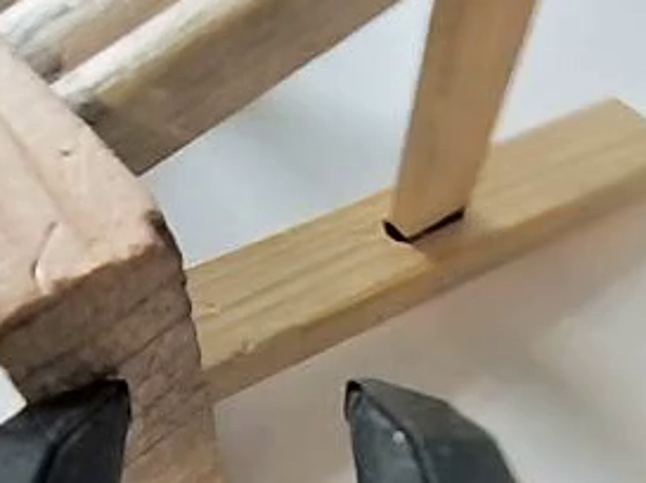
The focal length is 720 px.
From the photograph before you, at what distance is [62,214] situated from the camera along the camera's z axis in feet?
0.271

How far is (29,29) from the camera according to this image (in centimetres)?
11.3

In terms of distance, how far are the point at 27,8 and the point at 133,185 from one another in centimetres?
4.7

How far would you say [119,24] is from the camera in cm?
10.9

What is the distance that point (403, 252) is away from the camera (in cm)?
21.9

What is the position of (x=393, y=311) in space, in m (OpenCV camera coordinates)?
(0.022, 0.022, 0.221)

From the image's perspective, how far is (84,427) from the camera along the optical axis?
3.05 inches

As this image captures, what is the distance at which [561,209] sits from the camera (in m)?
0.237

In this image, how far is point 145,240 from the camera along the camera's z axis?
8.1 cm

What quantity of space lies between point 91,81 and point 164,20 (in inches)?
0.54

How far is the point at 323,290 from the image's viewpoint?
20.8 centimetres

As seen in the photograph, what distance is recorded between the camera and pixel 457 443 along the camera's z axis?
7.5cm

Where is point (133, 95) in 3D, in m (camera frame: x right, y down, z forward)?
(-0.027, -0.020, 0.105)

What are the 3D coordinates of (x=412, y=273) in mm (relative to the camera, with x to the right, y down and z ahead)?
(26, 10, 215)
